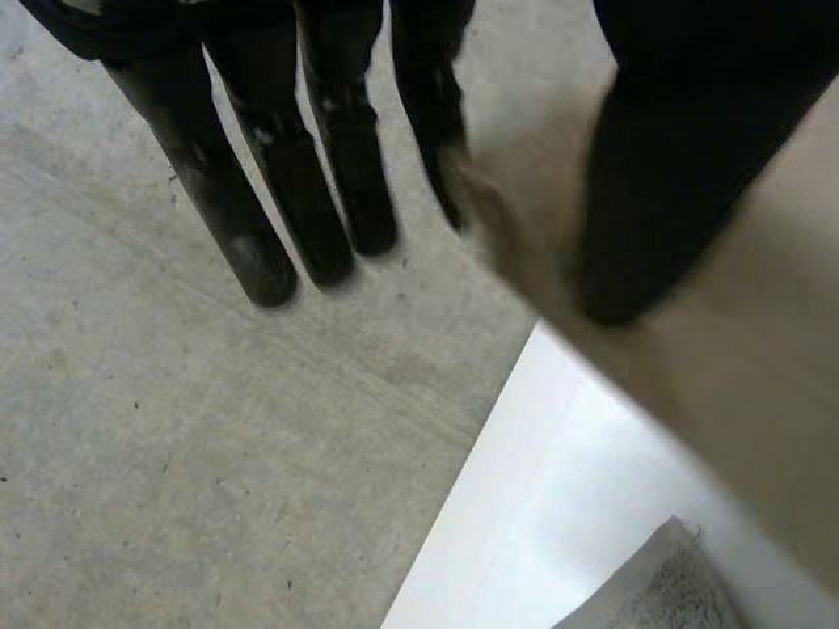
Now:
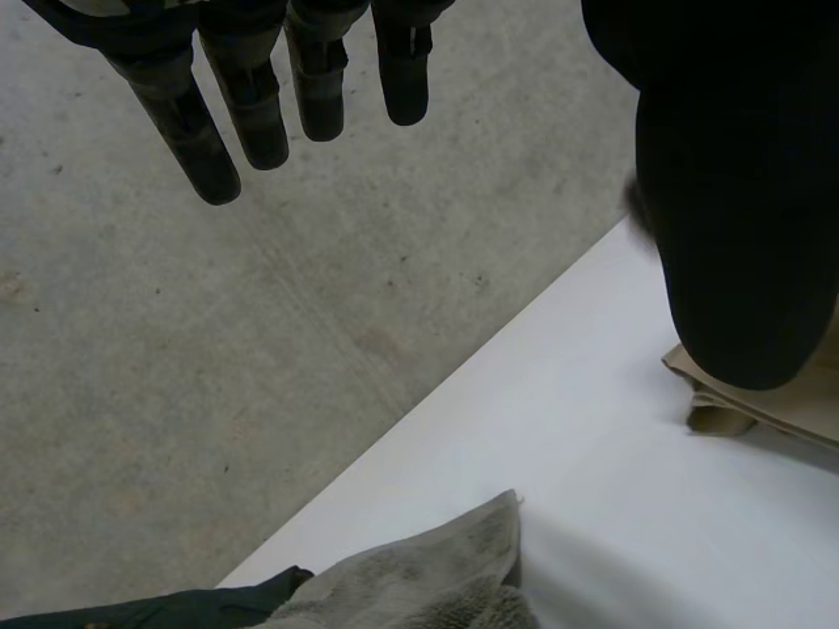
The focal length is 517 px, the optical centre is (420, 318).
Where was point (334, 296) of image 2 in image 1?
[342, 334]
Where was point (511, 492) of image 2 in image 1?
[674, 520]
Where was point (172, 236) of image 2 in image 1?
[131, 336]
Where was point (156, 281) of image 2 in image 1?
[130, 393]
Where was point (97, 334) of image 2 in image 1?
[84, 481]
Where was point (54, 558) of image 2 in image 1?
out of view
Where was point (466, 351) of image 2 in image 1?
[517, 341]
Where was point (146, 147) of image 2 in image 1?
[67, 247]
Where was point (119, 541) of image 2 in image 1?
out of view
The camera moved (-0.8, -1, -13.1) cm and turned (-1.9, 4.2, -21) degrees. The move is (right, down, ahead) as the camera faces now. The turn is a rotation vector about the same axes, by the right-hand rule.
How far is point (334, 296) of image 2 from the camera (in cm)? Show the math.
In image 1: (342, 334)
Lens distortion: small
With the camera's turn undone = (342, 334) rotated by (1.9, -4.2, 21) degrees = (306, 281)
Shift in x = 306 - 334 = -28 px
Pixels from centre = 306 - 420 = -114 px
Depth = (focal length · move right - pixels from centre · move ahead) / shift = (517 · (-0.8) - (-114) · (-13.1)) / (-28) = (-413.6 - 1493.4) / (-28) = -1907 / (-28) = 68.1 cm
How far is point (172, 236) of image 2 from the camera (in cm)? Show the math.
In image 1: (131, 336)
Lens distortion: small
With the camera's turn undone = (131, 336) rotated by (1.9, -4.2, 21) degrees = (96, 203)
Shift in x = 96 - 172 = -76 px
Pixels from centre = 96 - 420 = -324 px
Depth = (focal length · move right - pixels from centre · move ahead) / shift = (517 · (-0.8) - (-324) · (-13.1)) / (-76) = (-413.6 - 4244.4) / (-76) = -4658 / (-76) = 61.3 cm
